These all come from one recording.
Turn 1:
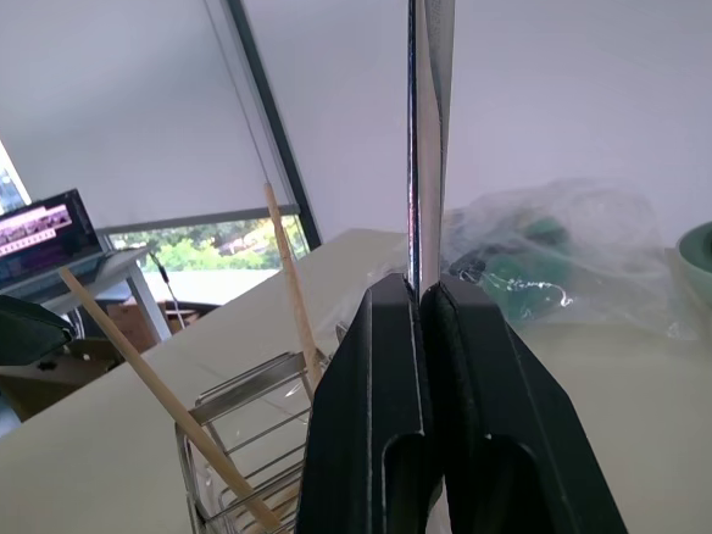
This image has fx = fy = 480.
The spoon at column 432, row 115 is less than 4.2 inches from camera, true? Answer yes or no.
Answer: Yes.
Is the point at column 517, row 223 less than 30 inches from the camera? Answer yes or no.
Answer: Yes.
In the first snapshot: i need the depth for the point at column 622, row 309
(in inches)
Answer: Roughly 16.3 inches.
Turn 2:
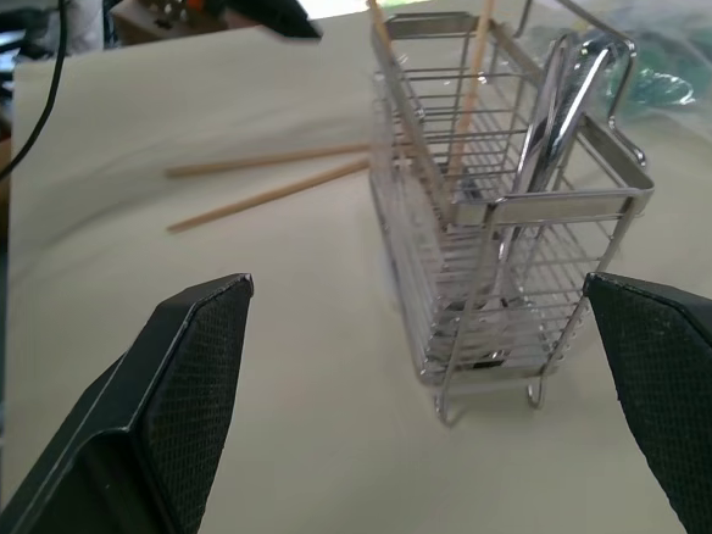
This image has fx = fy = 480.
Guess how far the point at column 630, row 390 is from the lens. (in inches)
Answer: Roughly 3.4 inches.
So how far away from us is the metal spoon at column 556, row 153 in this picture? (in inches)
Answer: Roughly 8.8 inches.
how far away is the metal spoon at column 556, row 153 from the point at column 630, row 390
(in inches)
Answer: Roughly 6.4 inches.
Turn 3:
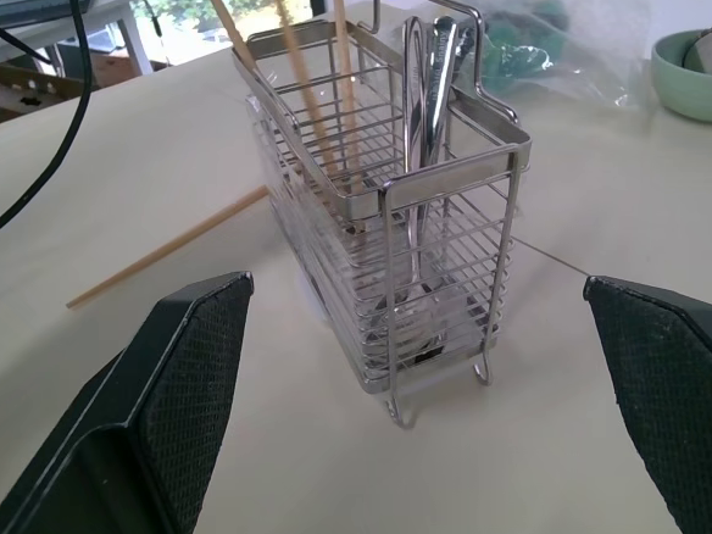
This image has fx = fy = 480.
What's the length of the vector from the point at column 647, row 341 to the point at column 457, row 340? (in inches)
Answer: Roughly 7.2 inches.
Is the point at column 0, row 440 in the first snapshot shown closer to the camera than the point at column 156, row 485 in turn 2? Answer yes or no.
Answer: No.
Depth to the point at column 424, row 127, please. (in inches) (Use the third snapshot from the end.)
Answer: Roughly 3.3 inches.
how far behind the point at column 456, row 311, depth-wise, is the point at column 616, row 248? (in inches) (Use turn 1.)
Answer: Roughly 14.8 inches.
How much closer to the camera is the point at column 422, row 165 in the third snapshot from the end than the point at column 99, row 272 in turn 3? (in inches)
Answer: 11.5 inches.
